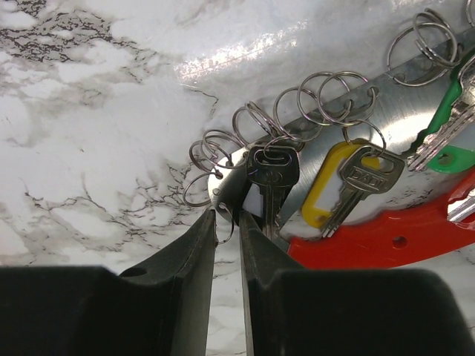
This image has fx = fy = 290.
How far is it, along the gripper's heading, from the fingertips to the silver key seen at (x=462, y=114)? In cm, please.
0.9
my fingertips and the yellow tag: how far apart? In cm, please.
4.8
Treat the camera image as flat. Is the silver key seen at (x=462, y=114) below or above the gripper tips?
above
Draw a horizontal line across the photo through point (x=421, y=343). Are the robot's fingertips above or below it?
above
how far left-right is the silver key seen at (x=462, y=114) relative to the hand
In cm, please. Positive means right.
9.2
